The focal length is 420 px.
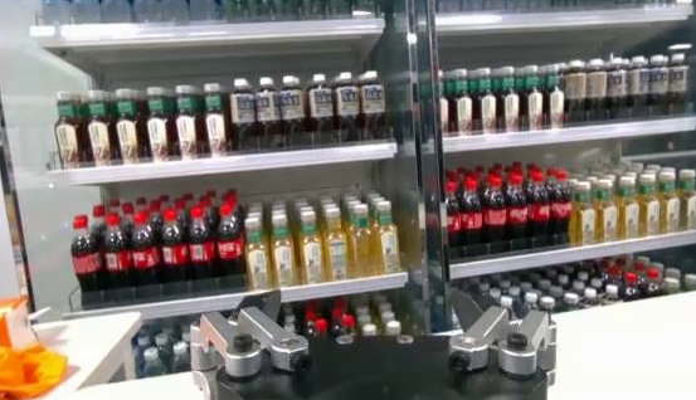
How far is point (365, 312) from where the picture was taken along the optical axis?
1.287 metres

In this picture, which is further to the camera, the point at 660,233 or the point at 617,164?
the point at 617,164

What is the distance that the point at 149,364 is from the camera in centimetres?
105.3

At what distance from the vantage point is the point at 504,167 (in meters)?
1.476

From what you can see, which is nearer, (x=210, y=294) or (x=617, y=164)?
(x=210, y=294)

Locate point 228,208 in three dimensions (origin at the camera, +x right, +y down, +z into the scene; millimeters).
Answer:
(-314, 21, 1081)

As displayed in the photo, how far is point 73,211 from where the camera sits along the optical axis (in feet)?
3.743

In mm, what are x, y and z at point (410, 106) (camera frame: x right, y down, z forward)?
(154, -230, 1023)

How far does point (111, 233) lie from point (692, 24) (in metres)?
1.825

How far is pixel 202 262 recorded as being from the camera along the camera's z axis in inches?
42.27

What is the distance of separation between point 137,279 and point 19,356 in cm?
46.6

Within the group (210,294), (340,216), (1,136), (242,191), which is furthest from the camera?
(242,191)

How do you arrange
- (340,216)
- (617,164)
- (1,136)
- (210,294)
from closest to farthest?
(1,136) < (210,294) < (340,216) < (617,164)

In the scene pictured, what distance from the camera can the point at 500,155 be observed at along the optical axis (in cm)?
147.7

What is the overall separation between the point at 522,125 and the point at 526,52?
36.0 centimetres

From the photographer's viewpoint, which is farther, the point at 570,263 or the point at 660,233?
the point at 570,263

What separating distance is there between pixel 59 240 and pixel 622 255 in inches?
69.48

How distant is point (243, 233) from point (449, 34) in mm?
834

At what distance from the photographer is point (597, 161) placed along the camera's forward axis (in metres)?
1.609

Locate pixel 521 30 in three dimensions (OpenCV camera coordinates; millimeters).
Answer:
(520, -507, 1243)

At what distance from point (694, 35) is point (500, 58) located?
1.894 ft

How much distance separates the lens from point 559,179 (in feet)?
4.111

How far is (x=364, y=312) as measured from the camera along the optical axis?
1286mm
